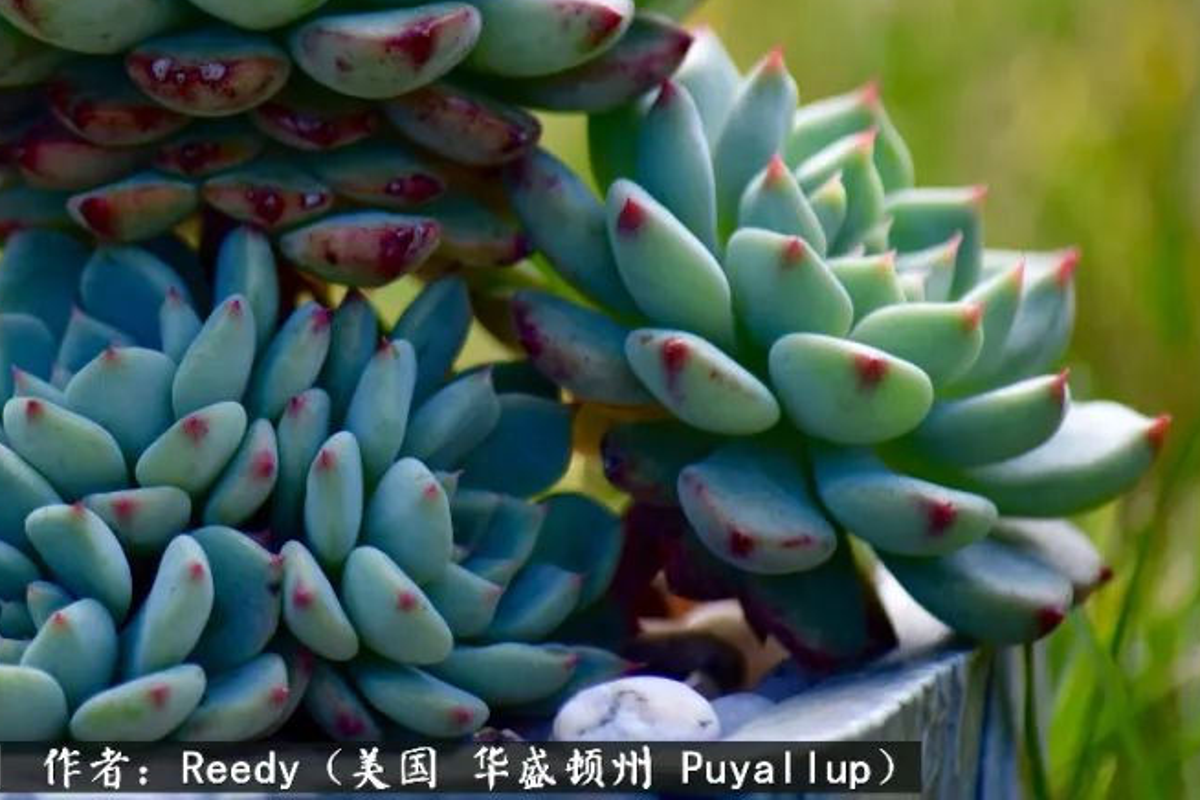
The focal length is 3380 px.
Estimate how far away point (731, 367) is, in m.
0.31
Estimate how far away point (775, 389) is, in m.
0.31
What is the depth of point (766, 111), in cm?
32.9
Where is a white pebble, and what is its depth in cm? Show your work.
Position in the image: (637, 711)
Edges: (555, 716), (716, 714)
Apparent span = √((716 - 555)² + (716 - 714)²) = 161 px
Real span ≈ 1.4 cm
Depth = focal length · real span / apparent span = 3380 · 1.4 / 161 = 29.4 cm
